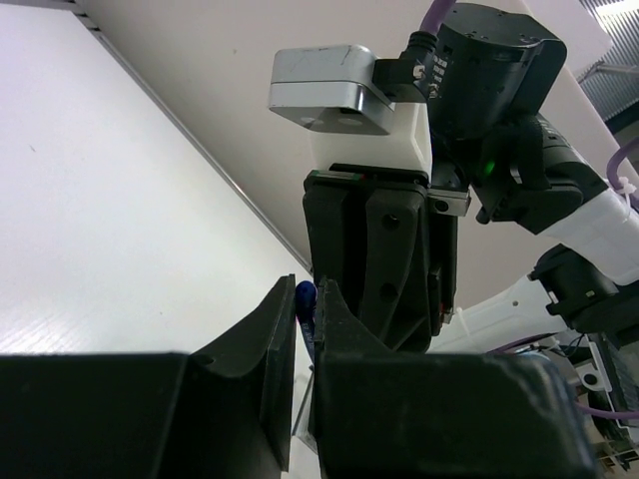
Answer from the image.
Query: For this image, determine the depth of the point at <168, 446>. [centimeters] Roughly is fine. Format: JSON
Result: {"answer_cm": 3}
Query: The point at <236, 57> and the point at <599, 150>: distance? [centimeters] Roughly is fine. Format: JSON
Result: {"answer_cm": 65}
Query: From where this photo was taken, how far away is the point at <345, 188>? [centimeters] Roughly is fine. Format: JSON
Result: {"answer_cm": 18}
